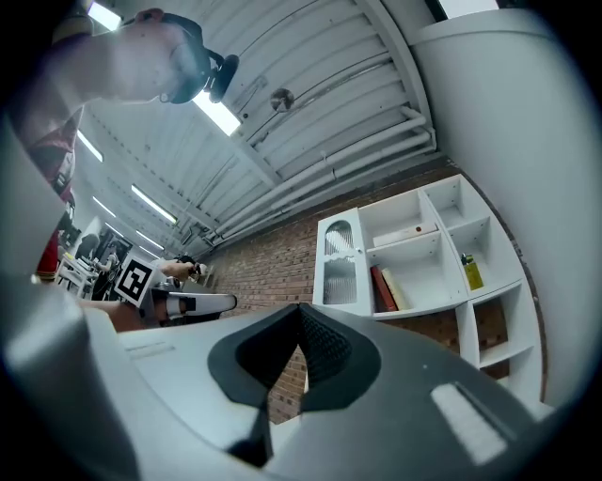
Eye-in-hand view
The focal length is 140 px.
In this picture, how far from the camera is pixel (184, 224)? Roughly 119.0 inches
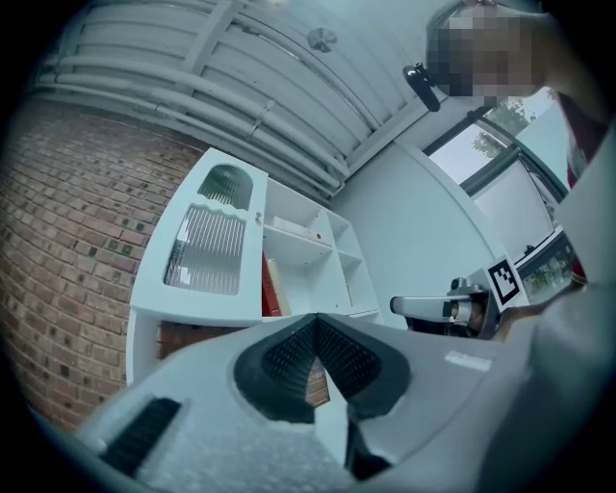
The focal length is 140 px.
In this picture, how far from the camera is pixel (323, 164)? Roughly 61.6 inches
